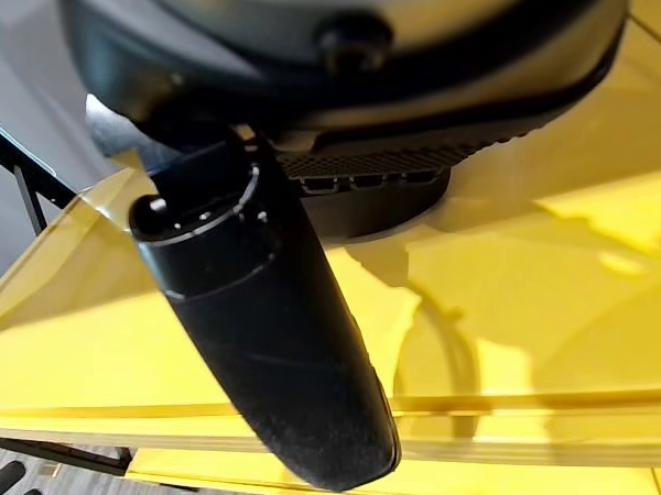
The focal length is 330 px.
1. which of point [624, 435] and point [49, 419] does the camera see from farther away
point [49, 419]
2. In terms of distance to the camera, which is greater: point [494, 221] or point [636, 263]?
point [494, 221]
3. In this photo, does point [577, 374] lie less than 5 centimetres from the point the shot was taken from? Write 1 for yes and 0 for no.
0
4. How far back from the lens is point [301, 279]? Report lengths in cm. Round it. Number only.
6
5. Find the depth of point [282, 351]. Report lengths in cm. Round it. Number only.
6
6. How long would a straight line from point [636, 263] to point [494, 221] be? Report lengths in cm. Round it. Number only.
6
